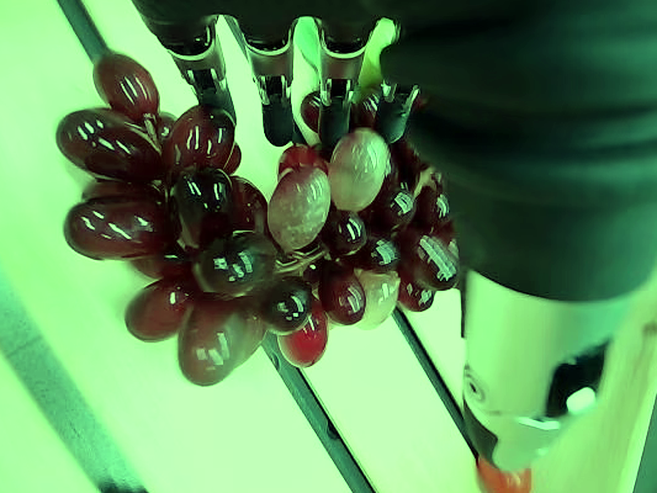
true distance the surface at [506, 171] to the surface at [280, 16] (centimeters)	5.3
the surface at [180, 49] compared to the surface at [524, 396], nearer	surface at [524, 396]
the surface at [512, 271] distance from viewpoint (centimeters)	6.3
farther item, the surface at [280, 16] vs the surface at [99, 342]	surface at [99, 342]
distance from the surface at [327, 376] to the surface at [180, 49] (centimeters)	15.3
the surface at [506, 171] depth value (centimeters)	5.3
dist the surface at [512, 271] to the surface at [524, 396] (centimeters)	2.9
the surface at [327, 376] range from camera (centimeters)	19.3
